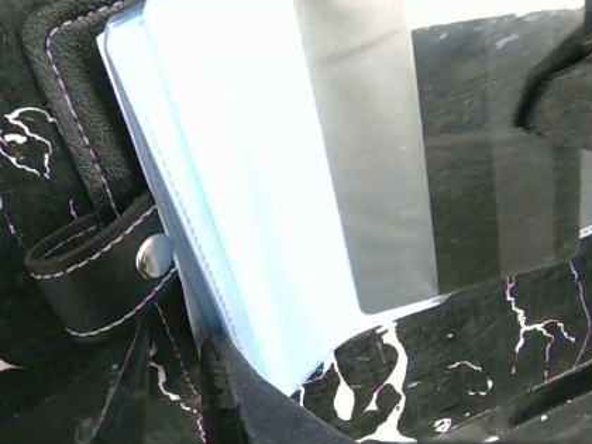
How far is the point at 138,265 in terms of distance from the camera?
125 mm

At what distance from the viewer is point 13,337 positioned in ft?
0.426

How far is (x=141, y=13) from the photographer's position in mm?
101

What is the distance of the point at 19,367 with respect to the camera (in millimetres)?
133

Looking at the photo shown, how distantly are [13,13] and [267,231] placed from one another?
0.065m

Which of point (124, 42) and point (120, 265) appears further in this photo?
point (120, 265)

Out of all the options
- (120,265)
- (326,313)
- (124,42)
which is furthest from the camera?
(326,313)

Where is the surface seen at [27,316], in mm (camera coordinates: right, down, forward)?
(-61, 21, 129)

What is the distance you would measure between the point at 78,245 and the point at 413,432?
129 millimetres

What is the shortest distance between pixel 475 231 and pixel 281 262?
1.94 inches

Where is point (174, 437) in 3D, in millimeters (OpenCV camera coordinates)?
(-33, 60, 162)

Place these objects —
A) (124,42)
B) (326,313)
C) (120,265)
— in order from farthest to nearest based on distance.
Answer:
(326,313)
(120,265)
(124,42)

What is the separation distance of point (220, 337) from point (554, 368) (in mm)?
136

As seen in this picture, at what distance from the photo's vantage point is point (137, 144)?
0.366 feet

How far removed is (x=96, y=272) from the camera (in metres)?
0.119

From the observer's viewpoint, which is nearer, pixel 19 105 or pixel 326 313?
pixel 19 105

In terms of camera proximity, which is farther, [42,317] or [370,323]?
[370,323]

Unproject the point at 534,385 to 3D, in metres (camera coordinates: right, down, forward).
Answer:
(0.079, 0.055, 0.218)

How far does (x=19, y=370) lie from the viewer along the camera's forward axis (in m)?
0.133

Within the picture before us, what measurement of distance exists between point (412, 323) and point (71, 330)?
9.8 cm

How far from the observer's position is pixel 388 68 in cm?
13.0

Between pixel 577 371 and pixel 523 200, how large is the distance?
0.103 meters

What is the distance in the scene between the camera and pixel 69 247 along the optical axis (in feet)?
0.406
